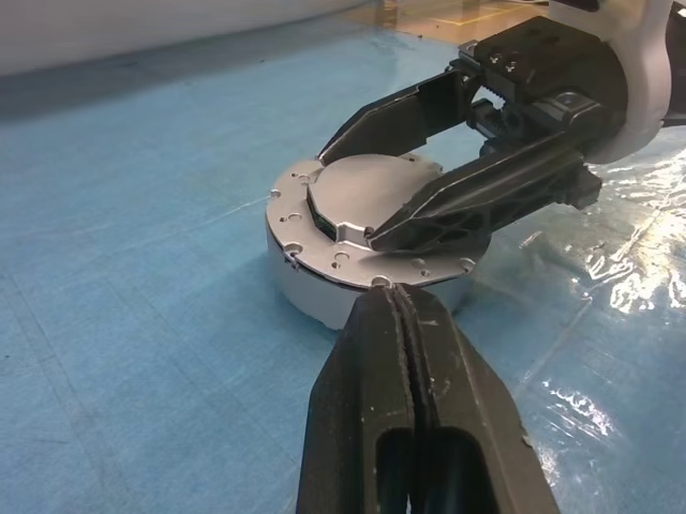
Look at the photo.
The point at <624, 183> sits ten inches from the camera.
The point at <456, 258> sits six inches from the camera.
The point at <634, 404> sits six inches from the camera.
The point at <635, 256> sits eight inches from the camera.
